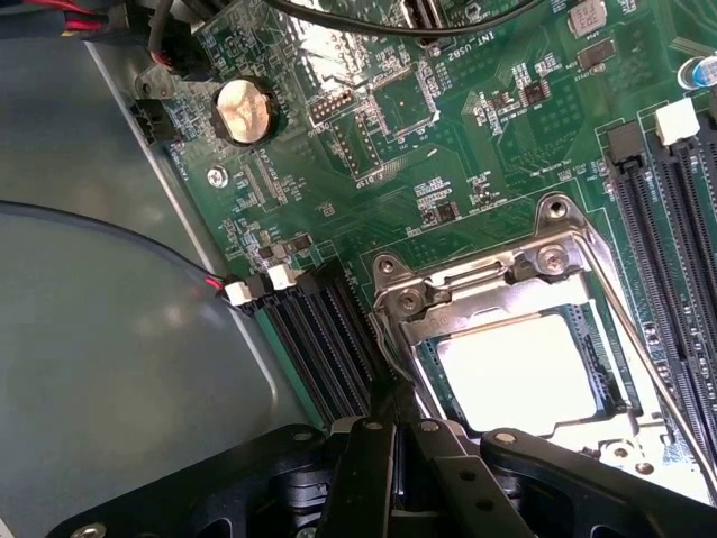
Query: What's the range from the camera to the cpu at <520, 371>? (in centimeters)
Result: Somewhere near 14.4 centimeters.
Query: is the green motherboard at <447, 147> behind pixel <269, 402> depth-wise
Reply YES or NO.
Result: NO
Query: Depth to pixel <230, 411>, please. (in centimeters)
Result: Approximately 16.3 centimeters.
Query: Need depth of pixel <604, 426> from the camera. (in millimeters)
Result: Pixel <604, 426> sits about 142 millimeters away.
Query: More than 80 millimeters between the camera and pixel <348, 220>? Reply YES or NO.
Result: YES
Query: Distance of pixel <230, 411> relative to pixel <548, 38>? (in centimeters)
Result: I'd say 15.7 centimeters.
